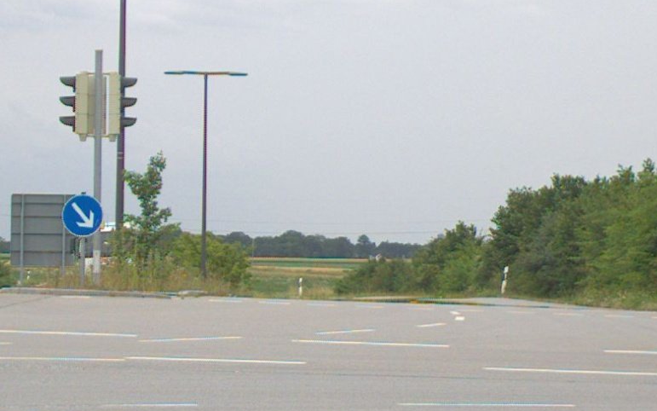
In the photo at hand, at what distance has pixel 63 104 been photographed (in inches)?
1628

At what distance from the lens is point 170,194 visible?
158 feet

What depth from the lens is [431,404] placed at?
66.0ft

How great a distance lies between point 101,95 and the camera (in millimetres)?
43729

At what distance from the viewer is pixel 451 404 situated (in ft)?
66.0
